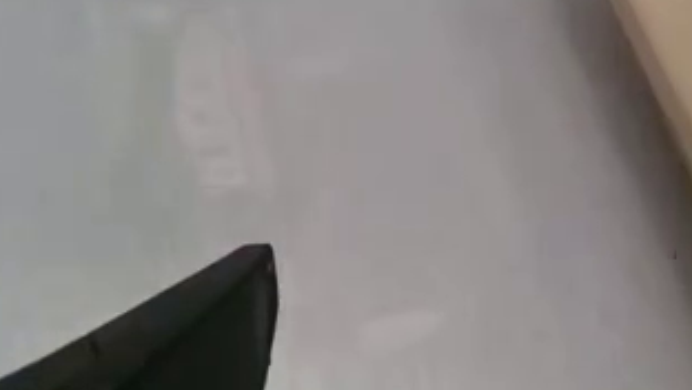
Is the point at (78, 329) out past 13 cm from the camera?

Yes

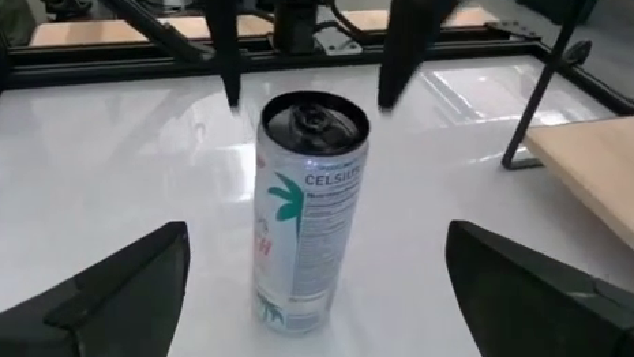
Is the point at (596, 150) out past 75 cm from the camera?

No

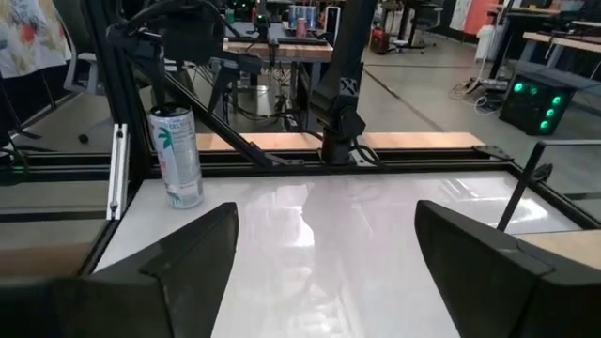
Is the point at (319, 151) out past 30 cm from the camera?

Yes

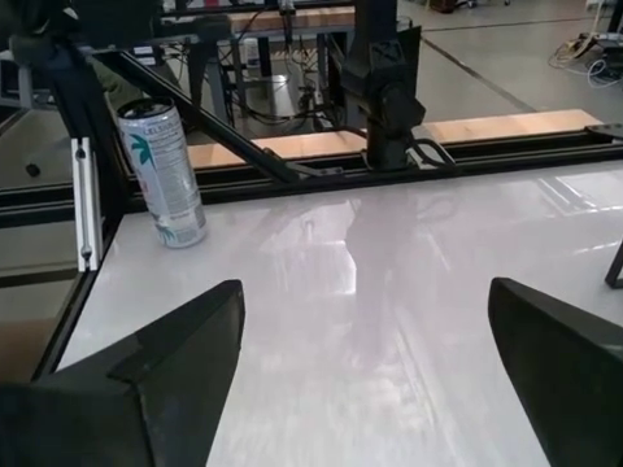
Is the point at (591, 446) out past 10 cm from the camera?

No

